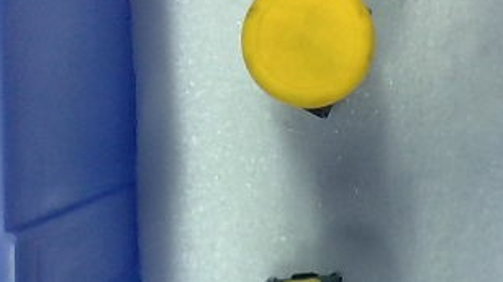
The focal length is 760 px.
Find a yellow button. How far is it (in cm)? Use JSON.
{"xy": [307, 36], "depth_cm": 21.8}
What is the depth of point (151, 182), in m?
0.300
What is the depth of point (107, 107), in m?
0.272
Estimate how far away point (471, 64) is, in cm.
29.5
